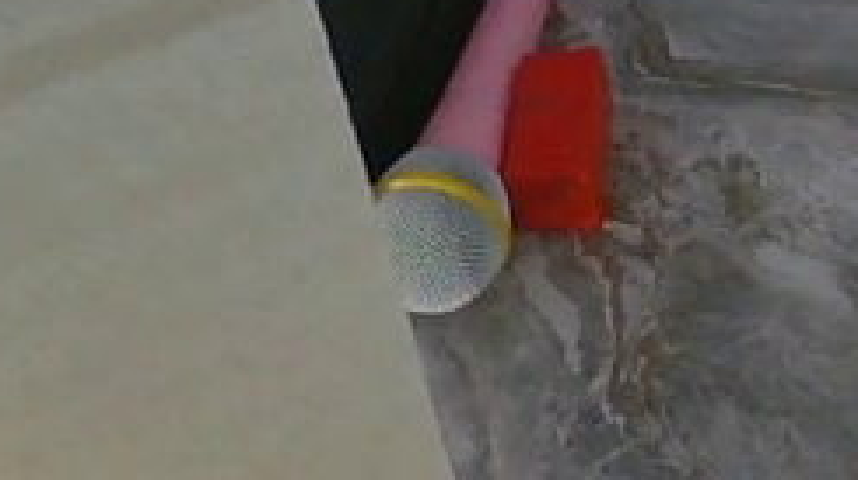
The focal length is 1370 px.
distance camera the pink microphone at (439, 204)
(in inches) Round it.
18
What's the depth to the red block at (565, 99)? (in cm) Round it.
48
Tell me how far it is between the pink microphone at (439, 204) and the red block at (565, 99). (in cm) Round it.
7
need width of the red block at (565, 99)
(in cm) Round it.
4
